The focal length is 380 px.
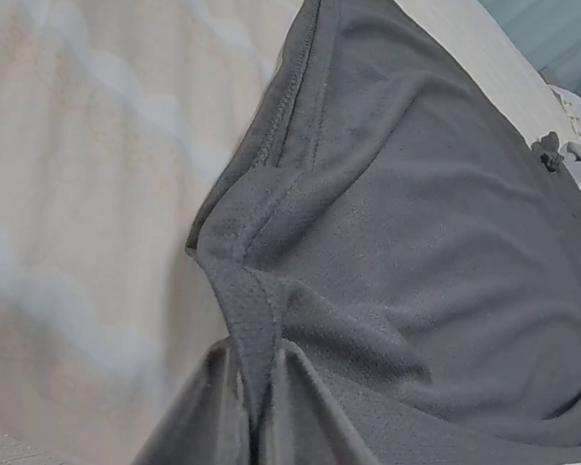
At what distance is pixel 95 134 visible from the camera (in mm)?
114

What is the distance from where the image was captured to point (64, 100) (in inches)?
4.25

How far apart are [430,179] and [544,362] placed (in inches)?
6.40

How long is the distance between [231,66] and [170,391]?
14.2cm

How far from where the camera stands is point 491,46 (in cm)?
70.9

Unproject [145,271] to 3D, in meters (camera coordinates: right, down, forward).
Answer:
(-0.045, 0.013, 0.114)

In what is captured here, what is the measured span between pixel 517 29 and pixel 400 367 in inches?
73.86

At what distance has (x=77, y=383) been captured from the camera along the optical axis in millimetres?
99

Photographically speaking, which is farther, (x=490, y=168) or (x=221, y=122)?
(x=490, y=168)

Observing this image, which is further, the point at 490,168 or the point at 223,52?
the point at 490,168

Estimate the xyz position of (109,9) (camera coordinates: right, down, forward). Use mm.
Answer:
(-77, -92, 130)

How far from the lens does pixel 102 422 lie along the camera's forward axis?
0.10 m

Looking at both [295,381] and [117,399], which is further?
[117,399]

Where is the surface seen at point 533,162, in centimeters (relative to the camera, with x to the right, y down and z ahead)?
(30.9, -7.5, 43.2)

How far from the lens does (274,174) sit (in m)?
0.15

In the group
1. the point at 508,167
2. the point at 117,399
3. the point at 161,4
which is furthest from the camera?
the point at 508,167

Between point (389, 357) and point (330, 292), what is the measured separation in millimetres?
38

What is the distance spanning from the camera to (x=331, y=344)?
14.4 centimetres

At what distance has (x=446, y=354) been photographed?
18.7 cm

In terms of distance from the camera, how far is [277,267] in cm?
14.4

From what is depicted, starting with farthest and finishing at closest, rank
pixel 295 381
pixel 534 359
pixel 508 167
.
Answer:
pixel 508 167 > pixel 534 359 > pixel 295 381

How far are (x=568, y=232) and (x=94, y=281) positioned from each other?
0.51 metres

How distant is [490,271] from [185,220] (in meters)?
0.20
